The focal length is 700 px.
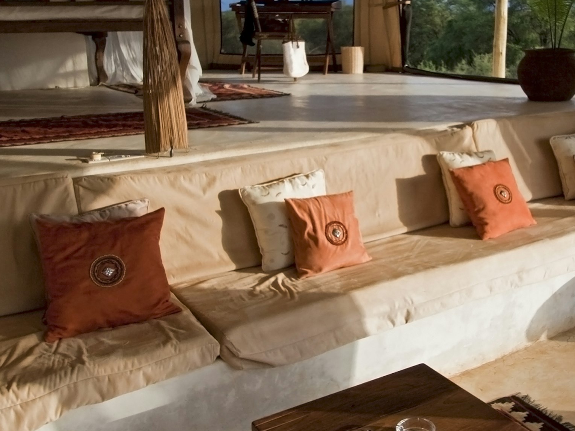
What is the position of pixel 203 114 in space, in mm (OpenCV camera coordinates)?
(-515, -657, 4623)

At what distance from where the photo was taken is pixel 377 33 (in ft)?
27.2

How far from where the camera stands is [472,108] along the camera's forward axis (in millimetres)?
4661

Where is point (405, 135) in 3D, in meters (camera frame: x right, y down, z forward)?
(0.62, -0.41, 3.58)

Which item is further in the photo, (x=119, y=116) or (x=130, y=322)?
(x=119, y=116)

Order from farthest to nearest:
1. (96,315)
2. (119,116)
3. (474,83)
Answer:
(474,83) → (119,116) → (96,315)

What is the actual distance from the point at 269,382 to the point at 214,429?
240mm

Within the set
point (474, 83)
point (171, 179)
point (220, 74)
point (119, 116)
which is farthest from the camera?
point (220, 74)

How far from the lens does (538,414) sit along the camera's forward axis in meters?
2.62

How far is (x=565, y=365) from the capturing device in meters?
2.99

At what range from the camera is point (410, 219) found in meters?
3.44

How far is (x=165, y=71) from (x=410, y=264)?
1378 millimetres

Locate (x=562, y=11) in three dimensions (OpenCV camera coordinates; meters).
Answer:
(1.96, -1.45, 4.71)

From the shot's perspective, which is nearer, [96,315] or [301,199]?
[96,315]

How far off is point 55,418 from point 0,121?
111 inches

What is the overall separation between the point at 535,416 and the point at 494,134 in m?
1.75

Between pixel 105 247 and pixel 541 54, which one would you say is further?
pixel 541 54

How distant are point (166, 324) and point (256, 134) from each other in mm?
1617

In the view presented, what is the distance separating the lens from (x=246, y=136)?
12.4 feet

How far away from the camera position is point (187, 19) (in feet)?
17.2

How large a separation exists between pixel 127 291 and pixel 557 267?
74.3 inches

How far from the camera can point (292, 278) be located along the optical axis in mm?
2840

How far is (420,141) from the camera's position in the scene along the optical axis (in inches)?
141
